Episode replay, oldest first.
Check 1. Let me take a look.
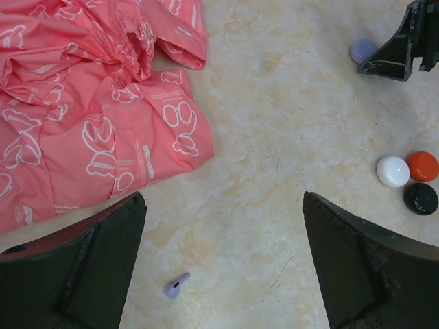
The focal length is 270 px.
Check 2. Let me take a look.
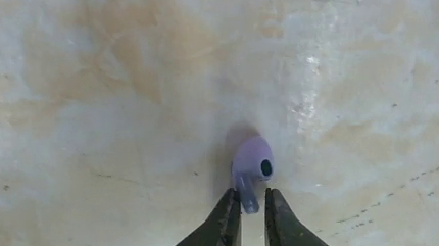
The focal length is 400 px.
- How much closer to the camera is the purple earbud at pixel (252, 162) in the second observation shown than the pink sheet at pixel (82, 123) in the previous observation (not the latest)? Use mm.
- 114 millimeters.
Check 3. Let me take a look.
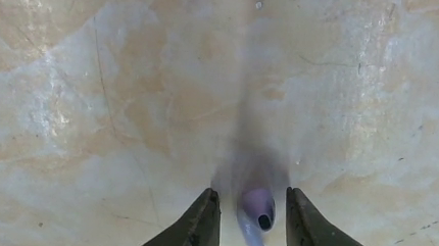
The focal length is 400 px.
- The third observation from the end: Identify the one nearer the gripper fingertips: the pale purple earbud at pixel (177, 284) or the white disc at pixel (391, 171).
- The pale purple earbud.
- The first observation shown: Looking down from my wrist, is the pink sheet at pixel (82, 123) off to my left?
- Yes.
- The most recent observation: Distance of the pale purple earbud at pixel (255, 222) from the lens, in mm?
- Roughly 147 millimeters.
